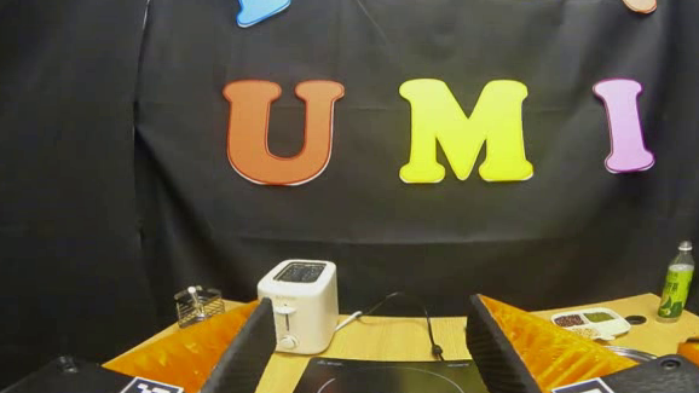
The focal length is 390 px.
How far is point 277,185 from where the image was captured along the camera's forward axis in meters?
0.95

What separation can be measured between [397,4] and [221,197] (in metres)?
0.73

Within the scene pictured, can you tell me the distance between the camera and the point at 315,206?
3.113ft

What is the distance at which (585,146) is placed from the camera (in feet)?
2.85

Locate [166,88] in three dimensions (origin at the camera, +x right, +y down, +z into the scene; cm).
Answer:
(-51.0, -31.2, 93.8)

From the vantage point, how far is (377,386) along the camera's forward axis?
0.48 metres

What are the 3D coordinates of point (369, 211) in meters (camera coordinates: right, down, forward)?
(0.048, 0.041, 0.942)

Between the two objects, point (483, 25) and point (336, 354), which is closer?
point (336, 354)

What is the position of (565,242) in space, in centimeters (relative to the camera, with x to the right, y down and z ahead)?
(54.8, 15.5, 88.5)

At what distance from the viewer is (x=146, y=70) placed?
3.065ft

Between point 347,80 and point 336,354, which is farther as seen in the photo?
point 347,80

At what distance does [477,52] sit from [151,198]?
97.8 centimetres

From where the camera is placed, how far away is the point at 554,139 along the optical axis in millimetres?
885

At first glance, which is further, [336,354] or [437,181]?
[437,181]

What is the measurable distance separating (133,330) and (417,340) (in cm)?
76.2

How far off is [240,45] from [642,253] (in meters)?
1.27

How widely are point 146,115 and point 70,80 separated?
26.2 cm

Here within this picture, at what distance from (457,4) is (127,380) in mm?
1065

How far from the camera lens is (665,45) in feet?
2.58

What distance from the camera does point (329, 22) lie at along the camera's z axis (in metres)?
0.91

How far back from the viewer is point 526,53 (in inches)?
34.51
